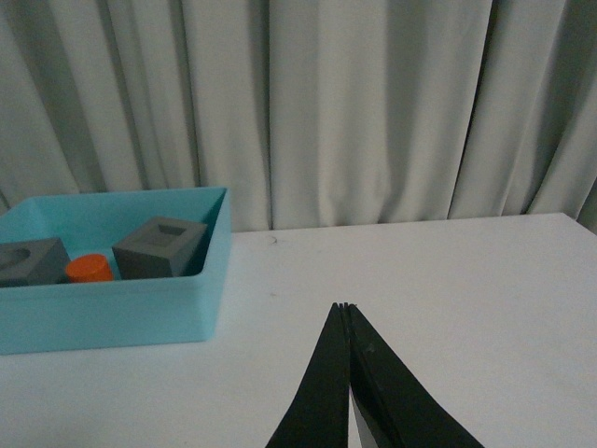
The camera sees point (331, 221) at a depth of 69.0 centimeters.
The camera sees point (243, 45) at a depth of 51.5 centimeters.
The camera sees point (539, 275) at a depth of 55.1 centimeters.
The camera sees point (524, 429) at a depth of 35.2 centimeters.
